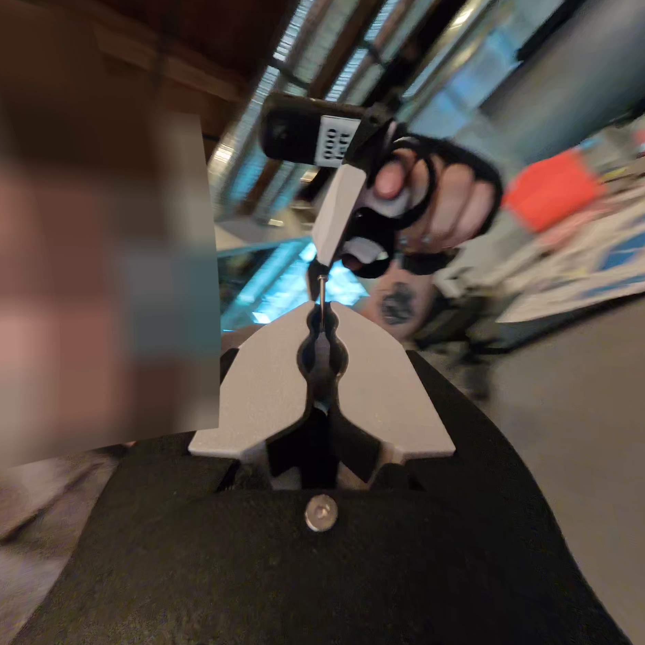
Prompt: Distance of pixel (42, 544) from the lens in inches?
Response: Roughly 7.6 inches.

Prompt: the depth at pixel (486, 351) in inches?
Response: About 66.7 inches from the camera.

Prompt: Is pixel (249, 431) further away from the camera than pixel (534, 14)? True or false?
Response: false

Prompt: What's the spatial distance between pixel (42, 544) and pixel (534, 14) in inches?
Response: That's roughly 221.7 inches.

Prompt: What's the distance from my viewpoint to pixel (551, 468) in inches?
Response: About 10.7 inches.

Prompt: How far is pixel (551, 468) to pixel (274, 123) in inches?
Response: That's roughly 15.7 inches.

